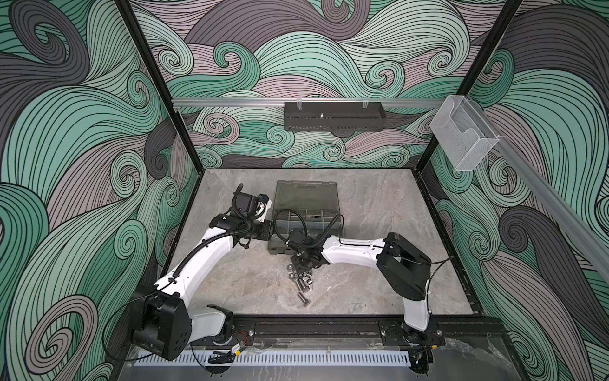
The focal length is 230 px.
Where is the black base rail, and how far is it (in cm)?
(457, 330), 75.4 cm
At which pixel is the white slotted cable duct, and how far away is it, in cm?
(393, 358), 70.9 cm
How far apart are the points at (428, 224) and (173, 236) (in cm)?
113.6
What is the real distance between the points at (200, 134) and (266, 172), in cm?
36.8
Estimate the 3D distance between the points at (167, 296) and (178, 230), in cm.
70.9
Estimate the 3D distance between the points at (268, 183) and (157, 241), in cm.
53.6
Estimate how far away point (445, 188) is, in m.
1.066
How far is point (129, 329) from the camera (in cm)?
41.5
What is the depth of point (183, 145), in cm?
111.2
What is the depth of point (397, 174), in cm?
122.3
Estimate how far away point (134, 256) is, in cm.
79.3
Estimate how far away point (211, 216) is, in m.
1.047
